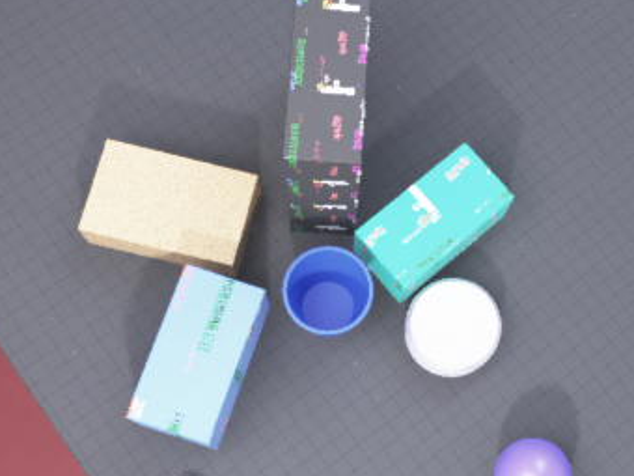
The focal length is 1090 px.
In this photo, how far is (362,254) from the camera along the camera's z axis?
99.0 cm

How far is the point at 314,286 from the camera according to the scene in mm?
1000

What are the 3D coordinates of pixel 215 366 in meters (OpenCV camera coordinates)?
(-0.082, 0.105, 0.908)

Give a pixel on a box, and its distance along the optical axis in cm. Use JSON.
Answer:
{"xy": [431, 223], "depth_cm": 94.9}

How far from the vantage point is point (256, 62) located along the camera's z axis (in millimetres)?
1059

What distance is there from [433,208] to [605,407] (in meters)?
0.243

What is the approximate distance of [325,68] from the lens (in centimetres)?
82.9

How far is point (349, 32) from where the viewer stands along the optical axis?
0.836 metres

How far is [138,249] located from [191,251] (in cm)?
5.4

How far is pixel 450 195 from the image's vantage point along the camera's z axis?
0.955 m

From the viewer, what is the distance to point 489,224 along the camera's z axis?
994 millimetres

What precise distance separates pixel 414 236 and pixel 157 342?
23.2cm

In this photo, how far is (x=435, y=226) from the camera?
37.33 inches

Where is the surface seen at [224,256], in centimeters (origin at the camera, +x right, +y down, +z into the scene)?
(-7.9, 1.6, 96.2)
